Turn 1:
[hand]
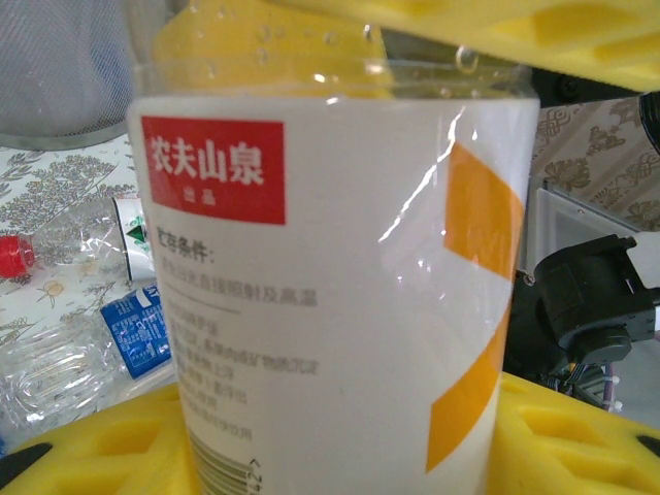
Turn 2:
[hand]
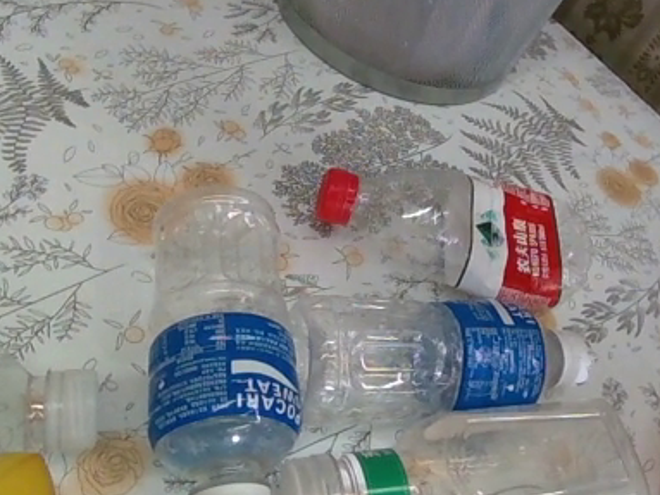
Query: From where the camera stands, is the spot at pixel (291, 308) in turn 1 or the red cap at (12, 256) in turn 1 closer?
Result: The spot at pixel (291, 308) in turn 1.
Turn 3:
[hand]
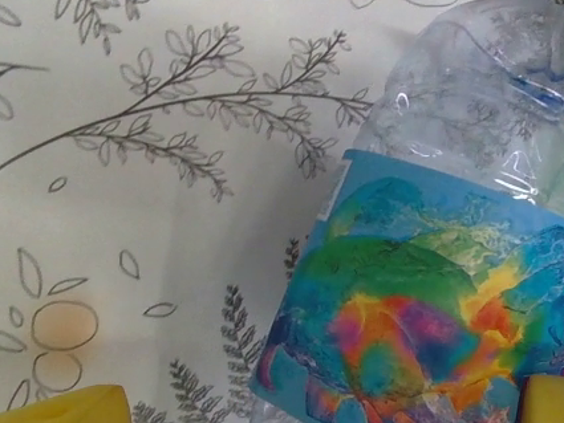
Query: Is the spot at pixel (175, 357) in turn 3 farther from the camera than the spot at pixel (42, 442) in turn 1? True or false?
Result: True.
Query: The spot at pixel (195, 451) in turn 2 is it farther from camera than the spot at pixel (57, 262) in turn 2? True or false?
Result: False.
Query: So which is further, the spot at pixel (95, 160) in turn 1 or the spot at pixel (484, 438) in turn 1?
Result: The spot at pixel (95, 160) in turn 1.
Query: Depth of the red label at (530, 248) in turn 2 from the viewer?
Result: Approx. 0.403 m.
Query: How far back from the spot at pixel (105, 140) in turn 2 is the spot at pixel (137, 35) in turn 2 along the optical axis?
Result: Approx. 0.063 m.
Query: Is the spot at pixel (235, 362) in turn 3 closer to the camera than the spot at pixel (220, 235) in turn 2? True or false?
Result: True.
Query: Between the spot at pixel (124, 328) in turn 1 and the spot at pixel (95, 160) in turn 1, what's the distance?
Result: Approx. 0.233 m.
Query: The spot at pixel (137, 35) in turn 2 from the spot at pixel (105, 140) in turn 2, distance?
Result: Approx. 0.104 m.
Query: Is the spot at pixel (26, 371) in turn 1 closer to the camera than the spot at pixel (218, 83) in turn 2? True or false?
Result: True.
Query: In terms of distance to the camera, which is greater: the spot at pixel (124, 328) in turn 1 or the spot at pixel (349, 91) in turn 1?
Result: The spot at pixel (124, 328) in turn 1.
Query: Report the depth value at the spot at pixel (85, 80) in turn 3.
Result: Approx. 0.108 m.
